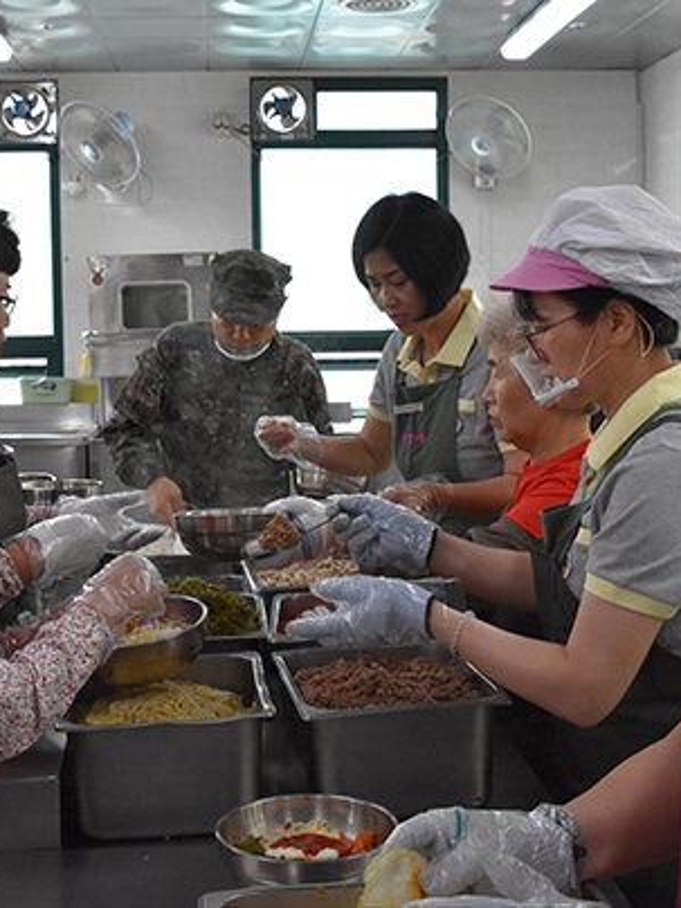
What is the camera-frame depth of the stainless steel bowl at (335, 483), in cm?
496.5
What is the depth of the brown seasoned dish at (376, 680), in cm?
209.4
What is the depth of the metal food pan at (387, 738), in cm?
191.7
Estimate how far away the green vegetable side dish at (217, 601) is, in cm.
267.4
